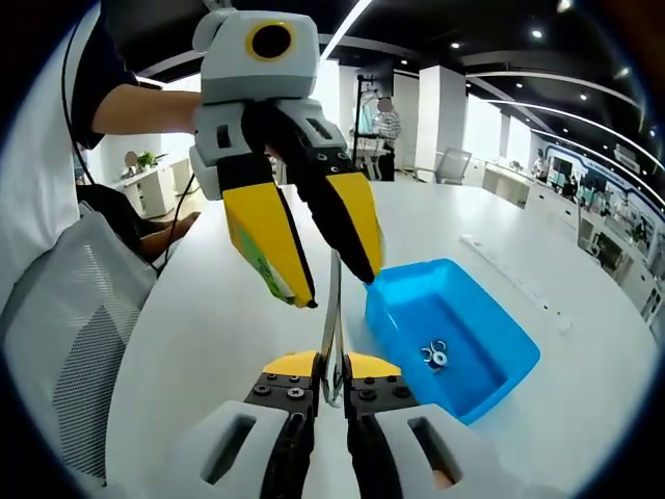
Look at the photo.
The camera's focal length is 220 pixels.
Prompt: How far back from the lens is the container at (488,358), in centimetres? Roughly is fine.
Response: approx. 17 centimetres

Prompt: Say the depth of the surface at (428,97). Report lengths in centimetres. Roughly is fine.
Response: approx. 307 centimetres

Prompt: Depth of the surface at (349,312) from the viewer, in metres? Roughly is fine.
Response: approx. 0.24 metres

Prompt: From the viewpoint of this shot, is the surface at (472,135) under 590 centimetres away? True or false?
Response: true

